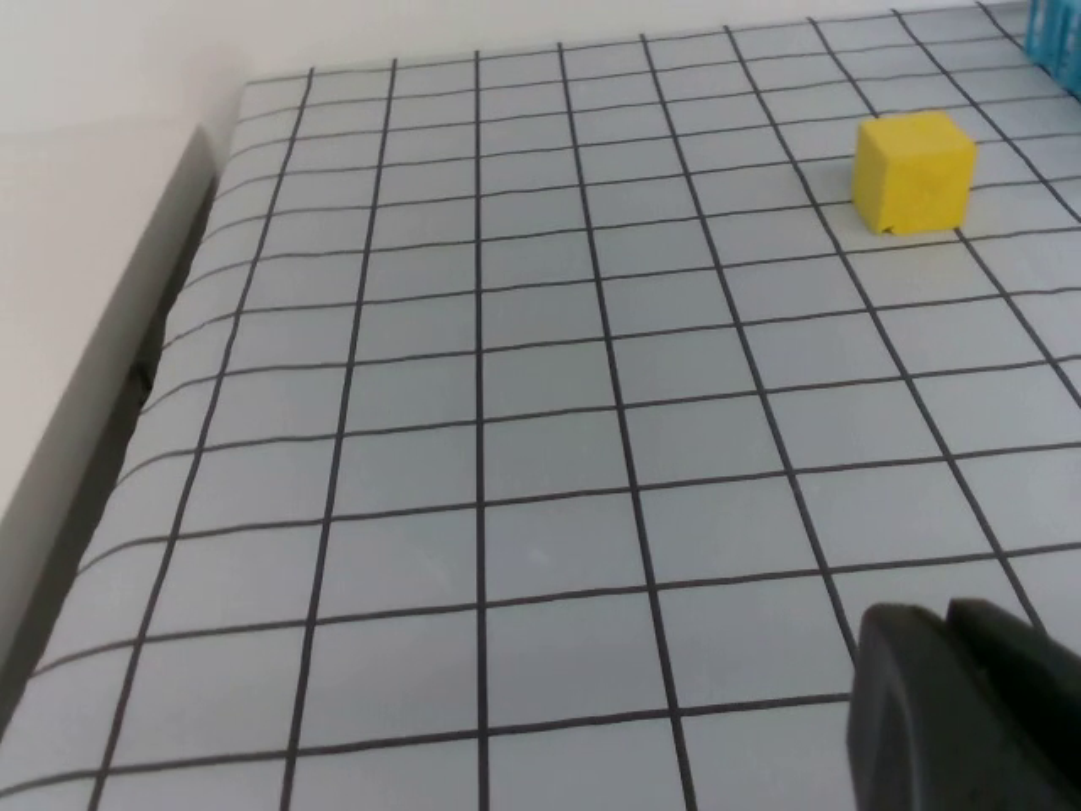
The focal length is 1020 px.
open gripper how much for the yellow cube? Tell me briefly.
Approximately 47 millimetres.
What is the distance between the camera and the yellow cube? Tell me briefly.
407 millimetres or so.
